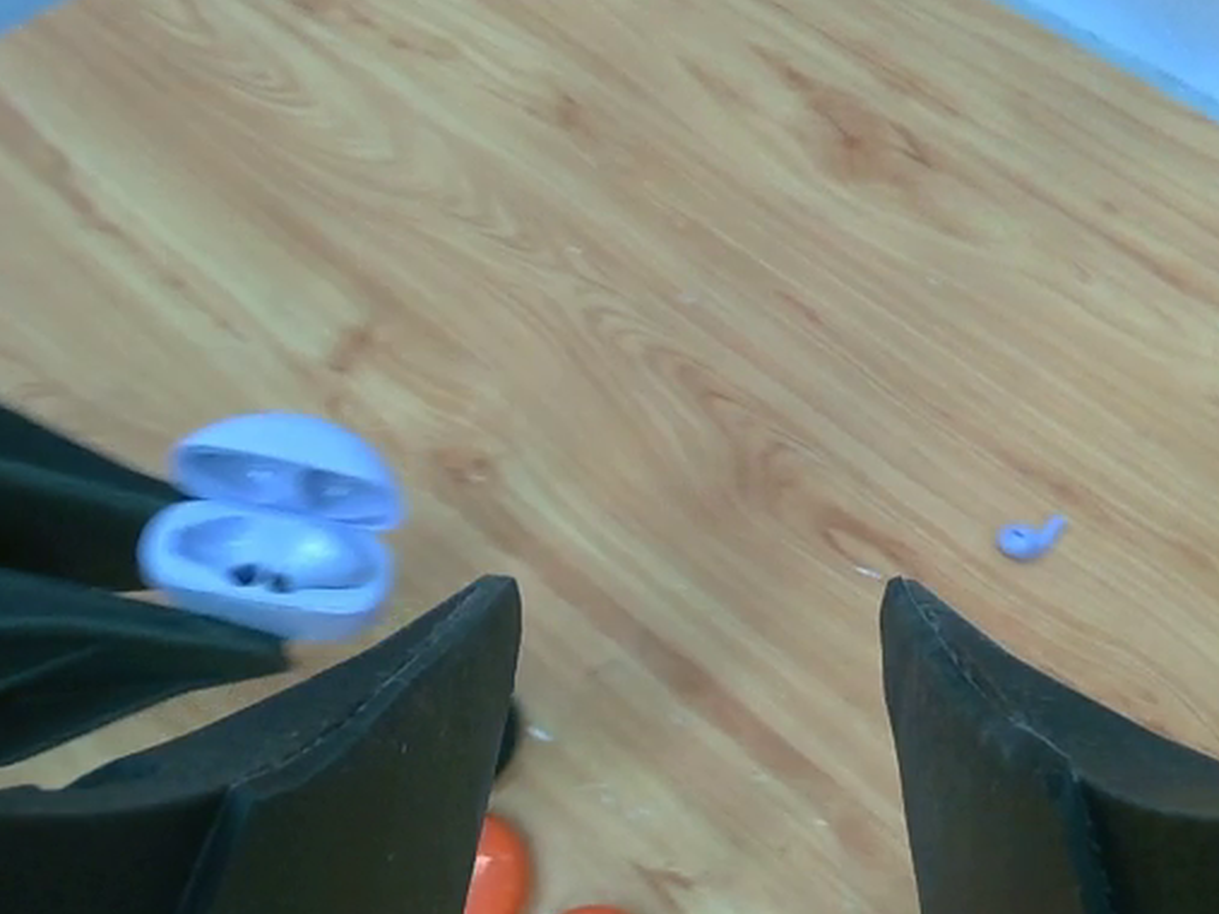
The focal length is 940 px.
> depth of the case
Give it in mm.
198
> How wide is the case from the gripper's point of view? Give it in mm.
42
